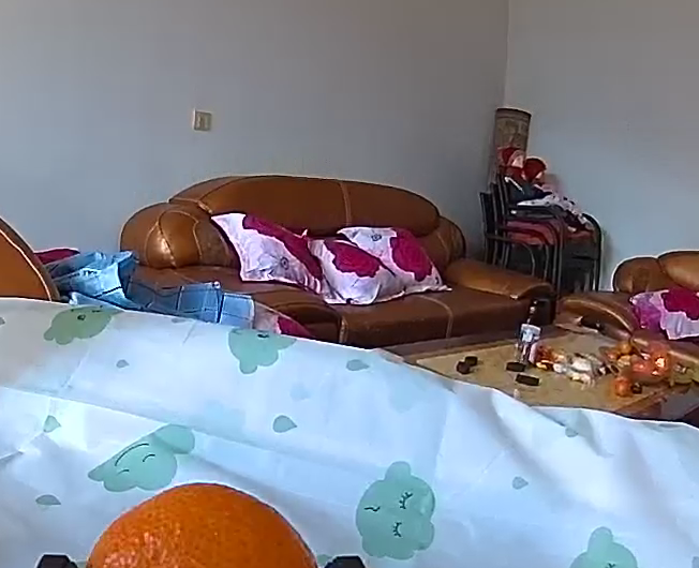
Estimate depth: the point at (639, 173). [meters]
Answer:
It's 4.007 m away.
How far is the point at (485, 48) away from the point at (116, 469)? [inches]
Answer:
Straight line: 182.2 in.
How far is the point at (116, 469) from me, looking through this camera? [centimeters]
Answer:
Roughly 34.3 cm.
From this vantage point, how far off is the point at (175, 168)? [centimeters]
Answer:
The camera is 290.8 cm from the point at (175, 168).
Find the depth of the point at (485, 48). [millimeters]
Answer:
Roughly 4454 mm from the viewpoint.
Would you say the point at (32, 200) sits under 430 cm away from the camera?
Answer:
yes
